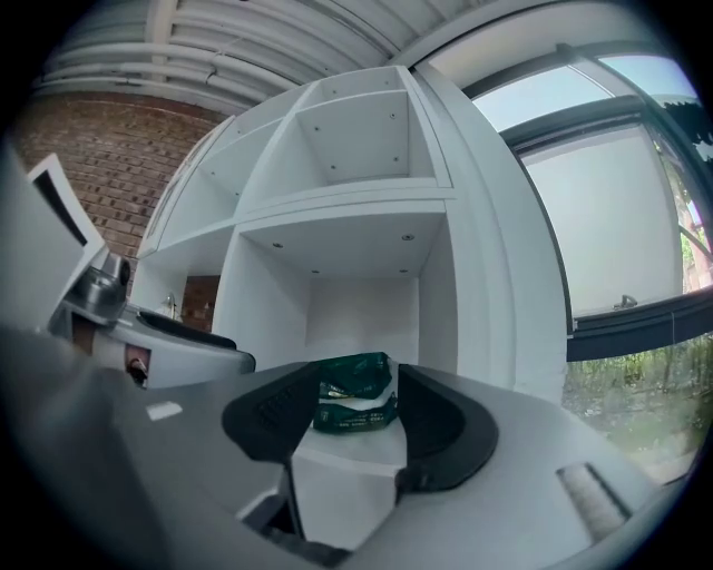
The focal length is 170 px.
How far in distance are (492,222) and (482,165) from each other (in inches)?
6.44

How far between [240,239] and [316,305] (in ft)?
0.75

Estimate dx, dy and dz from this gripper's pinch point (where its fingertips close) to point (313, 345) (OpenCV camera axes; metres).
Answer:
(-0.096, 0.094, 0.260)

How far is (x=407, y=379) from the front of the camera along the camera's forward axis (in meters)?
0.08

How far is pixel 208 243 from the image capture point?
25.9 cm

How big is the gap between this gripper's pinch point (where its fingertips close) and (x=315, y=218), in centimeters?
14.0

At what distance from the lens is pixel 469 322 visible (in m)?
0.11

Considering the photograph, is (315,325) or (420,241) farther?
(315,325)

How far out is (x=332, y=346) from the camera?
359 mm

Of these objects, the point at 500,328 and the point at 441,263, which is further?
the point at 500,328

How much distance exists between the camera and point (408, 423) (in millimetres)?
78

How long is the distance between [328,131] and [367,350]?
521mm

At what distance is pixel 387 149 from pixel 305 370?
497mm

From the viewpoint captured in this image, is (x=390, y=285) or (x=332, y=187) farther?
(x=390, y=285)

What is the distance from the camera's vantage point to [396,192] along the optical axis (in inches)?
6.15

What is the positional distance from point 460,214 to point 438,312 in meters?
0.11

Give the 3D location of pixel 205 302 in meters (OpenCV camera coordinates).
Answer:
(-0.751, 0.099, 0.656)

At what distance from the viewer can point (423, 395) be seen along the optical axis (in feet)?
0.22

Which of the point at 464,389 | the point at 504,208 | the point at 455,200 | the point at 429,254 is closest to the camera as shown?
the point at 464,389

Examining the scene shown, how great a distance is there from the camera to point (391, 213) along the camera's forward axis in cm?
15.2

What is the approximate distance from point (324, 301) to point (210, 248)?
0.28 meters

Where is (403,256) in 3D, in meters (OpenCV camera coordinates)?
(0.068, -0.038, 0.246)

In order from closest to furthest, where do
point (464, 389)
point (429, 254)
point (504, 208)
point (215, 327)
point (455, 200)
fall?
point (464, 389) → point (455, 200) → point (215, 327) → point (429, 254) → point (504, 208)

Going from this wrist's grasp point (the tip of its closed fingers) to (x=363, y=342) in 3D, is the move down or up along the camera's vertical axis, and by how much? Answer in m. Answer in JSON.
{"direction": "down", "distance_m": 0.076}

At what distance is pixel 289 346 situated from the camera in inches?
11.99

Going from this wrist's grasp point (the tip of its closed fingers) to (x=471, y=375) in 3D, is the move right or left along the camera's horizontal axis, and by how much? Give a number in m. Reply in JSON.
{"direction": "right", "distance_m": 0.093}

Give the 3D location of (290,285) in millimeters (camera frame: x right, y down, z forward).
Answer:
(-134, 7, 316)
